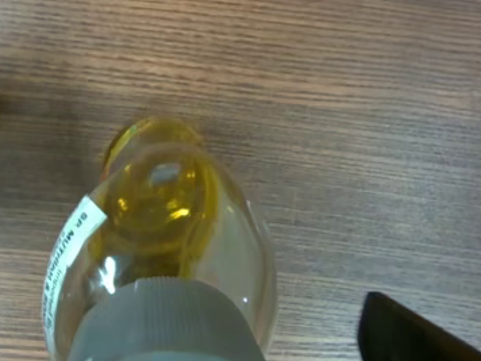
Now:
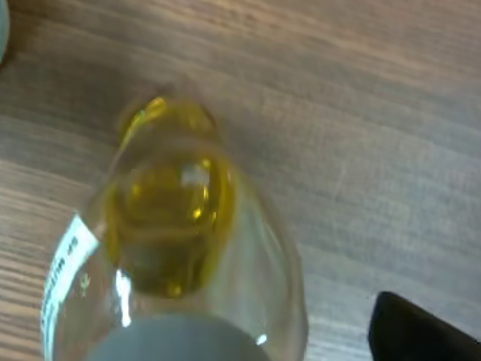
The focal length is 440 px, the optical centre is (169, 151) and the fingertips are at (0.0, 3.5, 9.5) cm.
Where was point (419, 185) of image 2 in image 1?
[368, 197]
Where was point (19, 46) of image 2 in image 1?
out of view
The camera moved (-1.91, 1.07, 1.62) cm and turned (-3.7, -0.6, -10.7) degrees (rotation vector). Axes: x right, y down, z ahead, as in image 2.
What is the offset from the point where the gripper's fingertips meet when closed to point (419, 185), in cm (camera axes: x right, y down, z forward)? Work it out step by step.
Same point in image 1: (368, 197)
Lens distortion: small
With the camera's turn undone = (368, 197) rotated by (3.7, 0.6, 10.7) degrees = (363, 205)
Disparity in x = 363 - 419 = -56 px
Pixels from centre = 363 - 169 = 194 px
Depth = (focal length × move right - pixels from centre × move ahead) / disparity = (440 × (-1.91) - 194 × 1.62) / (-56) = (-840.4 - 314.28) / (-56) = -1154.68 / (-56) = 20.6 cm
Right of the camera = (x - centre x) × depth / focal length = (419 - 169) × 20.6 / 440 = 11.7 cm
Down from the camera = (y - centre y) × depth / focal length = (185 - 151) × 20.6 / 440 = 1.6 cm
From the fingertips = (right, down, depth) - fingertips = (11.7, 1.6, 20.6) - (0.0, 3.5, 9.5) = (11.7, -1.9, 11.1) cm
Between the fingers? no
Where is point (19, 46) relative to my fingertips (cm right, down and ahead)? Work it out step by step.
Same point in image 1: out of view, so can't triangulate
Depth by eye ≈ 18.5 cm
Right of the camera = (x - centre x) × depth / focal length = (19 - 169) × 18.5 / 440 = -6.3 cm
Down from the camera = (y - centre y) × depth / focal length = (46 - 151) × 18.5 / 440 = -4.4 cm
From the fingertips = (right, down, depth) - fingertips = (-6.3, -4.4, 18.5) - (0.0, 3.5, 9.5) = (-6.3, -7.9, 9.0) cm
Between the fingers? no
